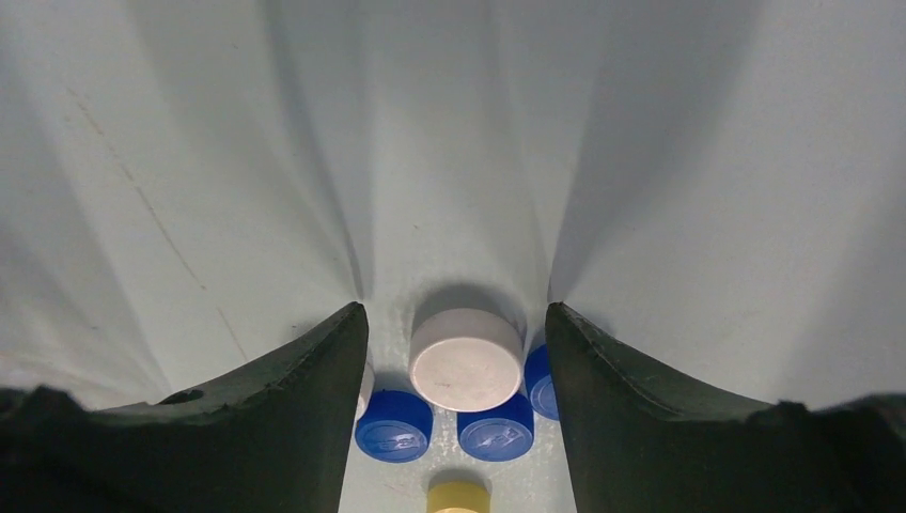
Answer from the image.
Question: Quick one: depth of the small white cap seen at (467, 342)?
Answer: about 0.15 meters

